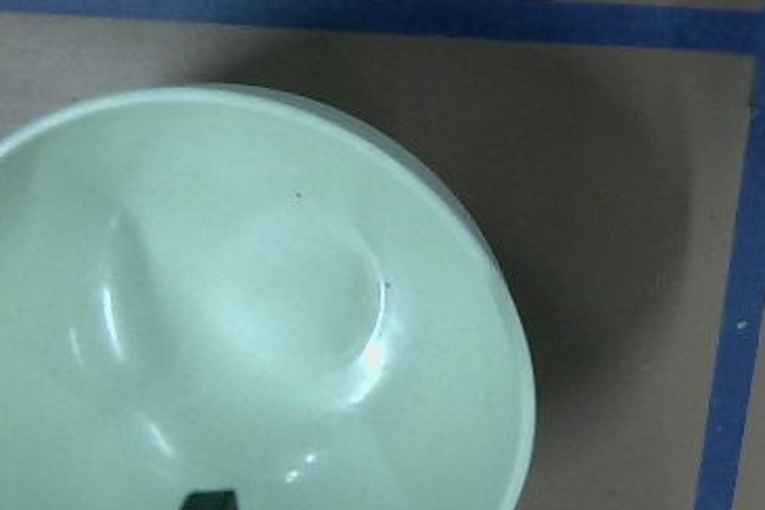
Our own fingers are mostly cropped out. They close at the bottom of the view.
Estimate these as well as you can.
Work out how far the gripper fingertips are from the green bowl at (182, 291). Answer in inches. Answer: Looks like 5.0 inches.
